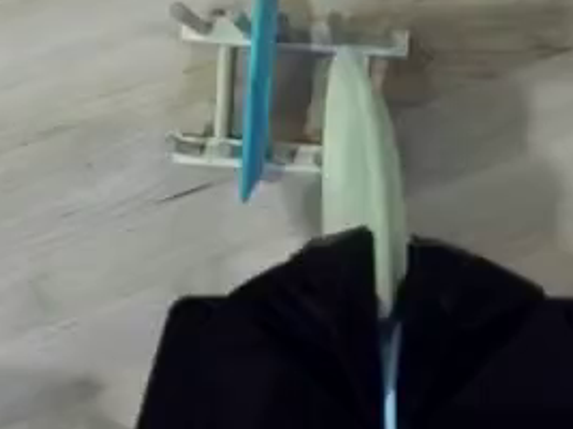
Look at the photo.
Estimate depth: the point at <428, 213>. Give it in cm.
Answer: About 44.6 centimetres.
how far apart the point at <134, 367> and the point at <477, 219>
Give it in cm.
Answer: About 21.7 centimetres.
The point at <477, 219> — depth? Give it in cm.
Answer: About 44.3 centimetres.
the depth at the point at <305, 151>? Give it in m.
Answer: About 0.439 metres.
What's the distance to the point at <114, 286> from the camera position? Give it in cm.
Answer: About 47.0 centimetres.
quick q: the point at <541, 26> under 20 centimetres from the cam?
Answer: No.
